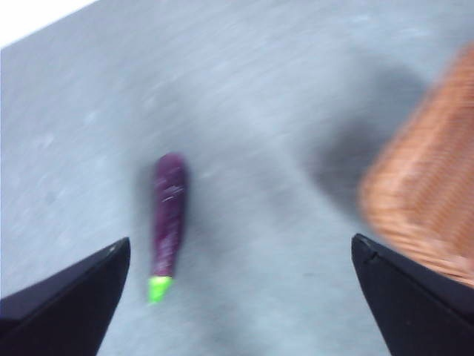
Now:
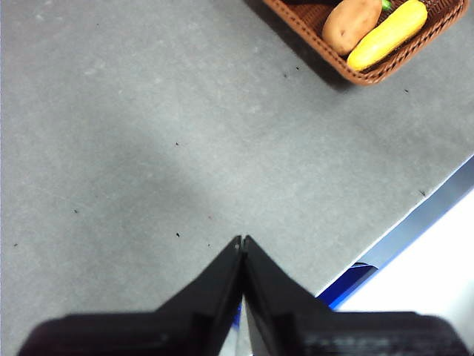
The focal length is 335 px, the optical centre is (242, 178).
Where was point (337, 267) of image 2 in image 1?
out of view
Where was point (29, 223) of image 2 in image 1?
out of view
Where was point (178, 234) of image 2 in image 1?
out of view
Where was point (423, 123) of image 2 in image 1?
out of view
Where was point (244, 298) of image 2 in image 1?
on the gripper
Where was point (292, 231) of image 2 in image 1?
out of view
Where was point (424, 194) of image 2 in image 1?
out of view
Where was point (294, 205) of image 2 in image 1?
out of view
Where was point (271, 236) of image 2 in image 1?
out of view
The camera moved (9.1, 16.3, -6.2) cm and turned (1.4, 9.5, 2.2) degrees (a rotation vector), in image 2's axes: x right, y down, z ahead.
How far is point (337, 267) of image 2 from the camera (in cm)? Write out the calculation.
In image 1: out of view, so can't triangulate
Depth ≈ 40.0 cm
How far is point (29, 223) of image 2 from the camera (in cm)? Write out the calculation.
In image 1: out of view, so can't triangulate
Depth ≈ 39.5 cm
